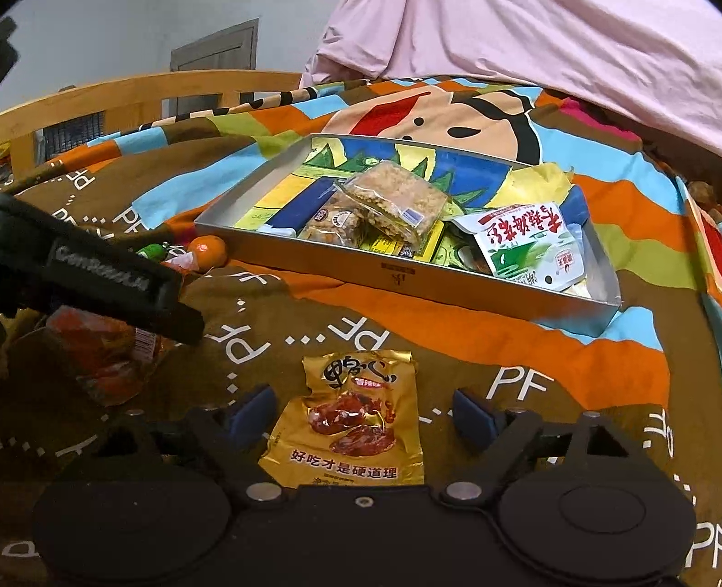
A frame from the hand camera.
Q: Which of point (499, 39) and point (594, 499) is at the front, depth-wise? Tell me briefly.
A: Looking at point (499, 39) and point (594, 499), the camera sits closer to point (594, 499).
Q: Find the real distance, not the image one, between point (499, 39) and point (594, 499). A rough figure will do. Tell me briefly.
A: A straight line from point (499, 39) to point (594, 499) would be 792 mm long.
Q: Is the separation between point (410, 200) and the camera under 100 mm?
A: No
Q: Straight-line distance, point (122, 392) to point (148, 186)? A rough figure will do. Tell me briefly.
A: Point (122, 392) and point (148, 186) are 242 mm apart.
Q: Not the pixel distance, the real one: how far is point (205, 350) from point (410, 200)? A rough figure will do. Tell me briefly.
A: The 3D distance between point (205, 350) and point (410, 200) comes to 198 mm.
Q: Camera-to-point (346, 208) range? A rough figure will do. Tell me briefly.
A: The distance from the camera to point (346, 208) is 276 mm.
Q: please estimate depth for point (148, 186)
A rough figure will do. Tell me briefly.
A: The estimated depth of point (148, 186) from the camera is 288 mm.
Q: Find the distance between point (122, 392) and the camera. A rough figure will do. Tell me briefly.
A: Point (122, 392) is at a depth of 134 mm.
